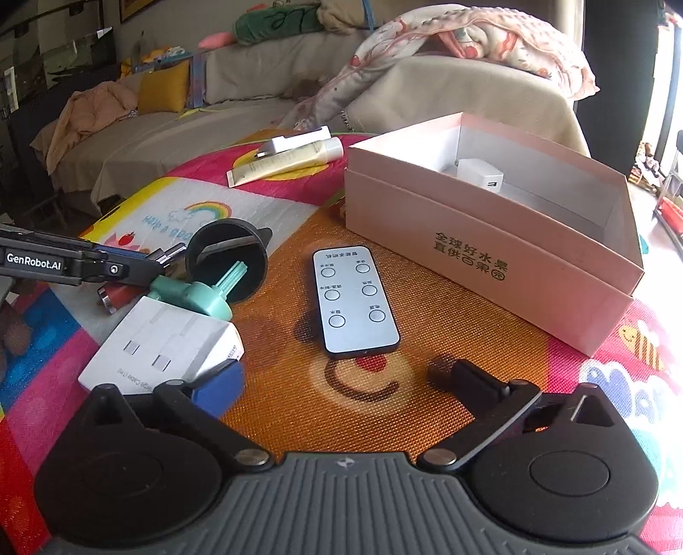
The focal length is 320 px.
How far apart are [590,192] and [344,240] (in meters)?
0.254

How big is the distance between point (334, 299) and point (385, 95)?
0.346 m

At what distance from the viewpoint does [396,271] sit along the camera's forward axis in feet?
0.677

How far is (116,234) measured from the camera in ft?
0.815

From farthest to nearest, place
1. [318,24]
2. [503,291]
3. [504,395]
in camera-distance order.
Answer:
[318,24] > [503,291] > [504,395]

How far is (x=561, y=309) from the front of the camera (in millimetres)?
149

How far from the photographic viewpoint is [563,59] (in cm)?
29.7

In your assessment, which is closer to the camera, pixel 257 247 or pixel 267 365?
pixel 267 365

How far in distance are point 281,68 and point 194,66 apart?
0.503 m

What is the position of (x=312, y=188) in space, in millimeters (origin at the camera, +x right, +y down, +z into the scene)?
(-32, -96, 296)

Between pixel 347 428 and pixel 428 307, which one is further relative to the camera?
pixel 428 307

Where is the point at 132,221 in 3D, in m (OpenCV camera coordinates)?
(-0.214, -0.067, 0.263)

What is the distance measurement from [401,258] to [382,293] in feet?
0.145

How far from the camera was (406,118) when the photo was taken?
0.402m

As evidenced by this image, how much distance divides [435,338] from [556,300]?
0.074 m

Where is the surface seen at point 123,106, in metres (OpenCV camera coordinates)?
(-1.308, -1.074, 1.302)

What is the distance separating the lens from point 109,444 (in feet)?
0.154

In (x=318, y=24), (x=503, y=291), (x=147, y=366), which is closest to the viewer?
(x=147, y=366)

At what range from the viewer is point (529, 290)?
16.0cm

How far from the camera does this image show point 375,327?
16.5 cm

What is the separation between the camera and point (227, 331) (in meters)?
0.142

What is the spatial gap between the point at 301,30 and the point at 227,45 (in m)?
0.422

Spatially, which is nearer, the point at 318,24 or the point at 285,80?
the point at 318,24
